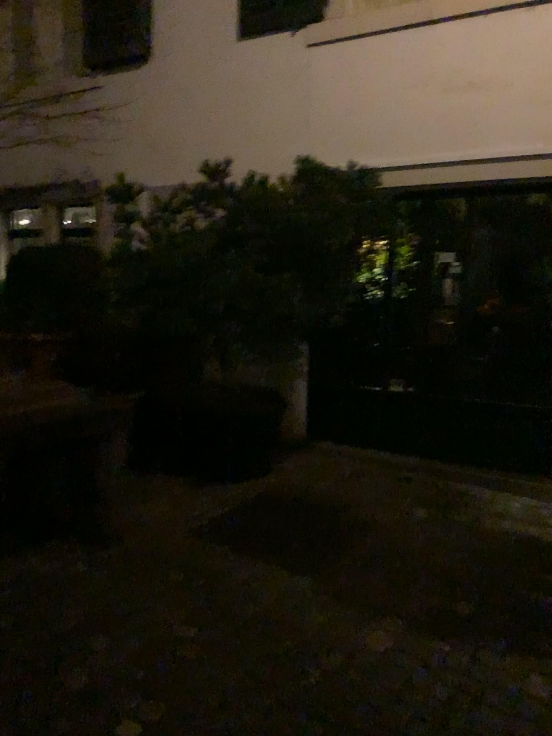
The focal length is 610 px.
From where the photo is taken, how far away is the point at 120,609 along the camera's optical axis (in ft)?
8.28

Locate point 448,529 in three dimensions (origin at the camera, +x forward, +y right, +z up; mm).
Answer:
(3486, 987, -961)

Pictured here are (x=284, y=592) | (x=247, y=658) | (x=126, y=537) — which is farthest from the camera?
(x=126, y=537)

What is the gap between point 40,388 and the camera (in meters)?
3.07

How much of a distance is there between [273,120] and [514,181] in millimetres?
1854

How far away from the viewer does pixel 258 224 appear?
353 cm

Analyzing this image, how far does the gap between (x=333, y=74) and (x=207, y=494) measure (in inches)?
122

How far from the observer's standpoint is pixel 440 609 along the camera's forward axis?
8.77 ft

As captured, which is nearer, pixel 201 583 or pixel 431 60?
pixel 201 583

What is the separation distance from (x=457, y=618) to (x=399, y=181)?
2870 mm

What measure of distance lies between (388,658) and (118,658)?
998 mm

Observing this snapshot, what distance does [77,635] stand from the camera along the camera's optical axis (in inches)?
92.0

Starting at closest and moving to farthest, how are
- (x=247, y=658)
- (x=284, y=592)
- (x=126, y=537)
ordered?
(x=247, y=658), (x=284, y=592), (x=126, y=537)

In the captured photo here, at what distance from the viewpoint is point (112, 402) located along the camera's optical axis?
9.84 feet

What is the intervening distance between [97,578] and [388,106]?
3.50 meters

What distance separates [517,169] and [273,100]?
1.90 metres

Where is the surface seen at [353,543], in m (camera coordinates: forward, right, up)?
(3.28, 0.42, -0.98)

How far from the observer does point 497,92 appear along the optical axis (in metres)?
3.88

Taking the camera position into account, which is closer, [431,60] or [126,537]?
[126,537]

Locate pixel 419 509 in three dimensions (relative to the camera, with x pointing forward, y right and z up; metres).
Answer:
(3.74, 0.88, -0.91)

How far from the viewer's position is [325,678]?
2.17 metres

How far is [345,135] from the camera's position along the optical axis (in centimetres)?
444
